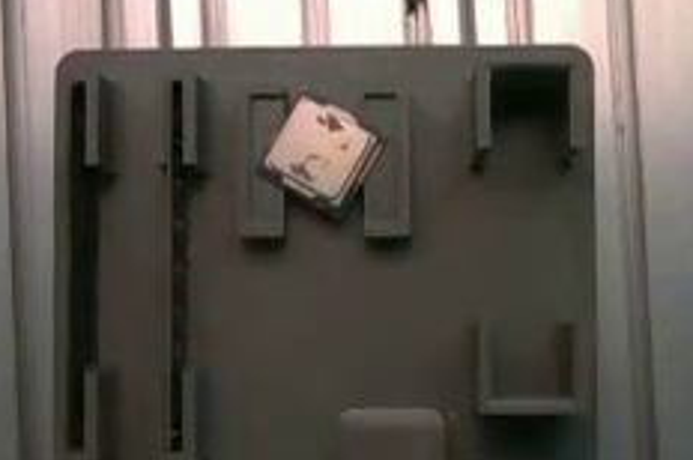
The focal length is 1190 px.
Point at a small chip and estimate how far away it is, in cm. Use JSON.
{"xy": [324, 153], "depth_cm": 44.1}
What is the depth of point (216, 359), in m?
0.449
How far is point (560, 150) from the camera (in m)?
0.451
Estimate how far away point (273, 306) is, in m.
0.450
